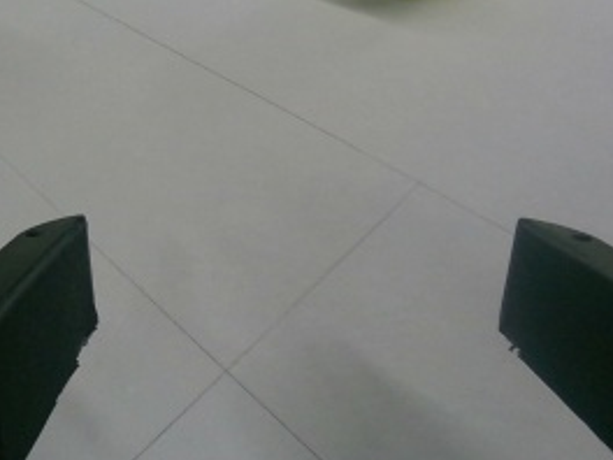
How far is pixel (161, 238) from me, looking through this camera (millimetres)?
163 mm, roughly.
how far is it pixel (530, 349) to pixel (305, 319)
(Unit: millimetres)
Around 73 mm.
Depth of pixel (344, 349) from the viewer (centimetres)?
It's roughly 14.1 cm from the lens.
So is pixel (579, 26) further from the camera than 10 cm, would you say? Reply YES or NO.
YES
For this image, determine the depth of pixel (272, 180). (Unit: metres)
I'd say 0.181 m.
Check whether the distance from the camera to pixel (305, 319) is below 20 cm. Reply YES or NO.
YES
